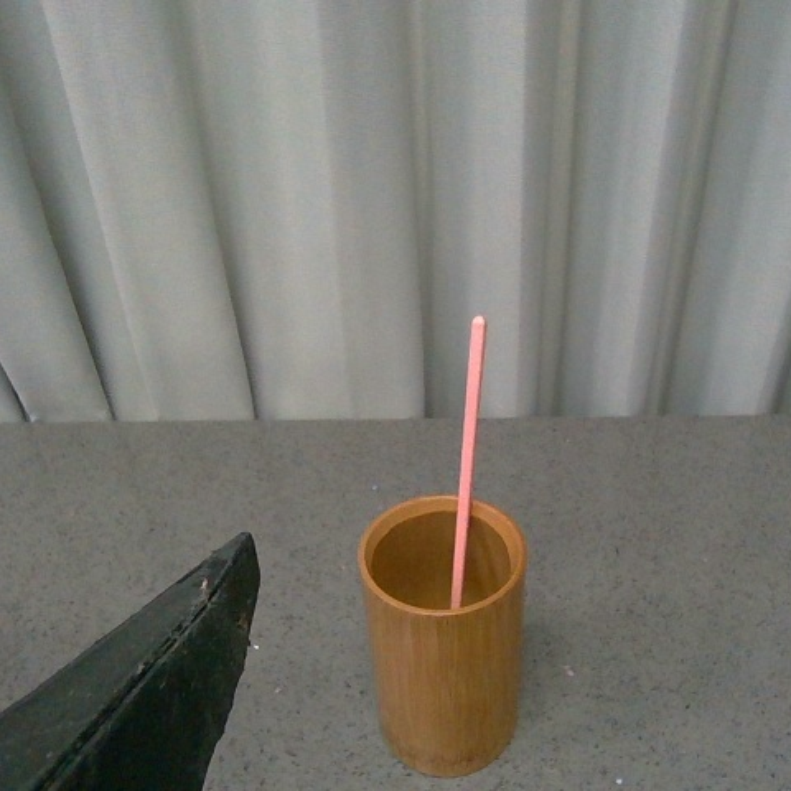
Q1. Along the approach direction, how far is the cup past the fingertips? Reply in plain English.
A1. The cup is 0.122 metres ahead.

Q2. Exercise: find the lateral displacement from the fingertips to the cup. Reply in plain English.
A2. About 0.016 metres left, I think.

Q3. vertical offset, wrist-cam image, gripper line to the cup
Reply in plain English.
A3. A correction of 0.181 metres down.

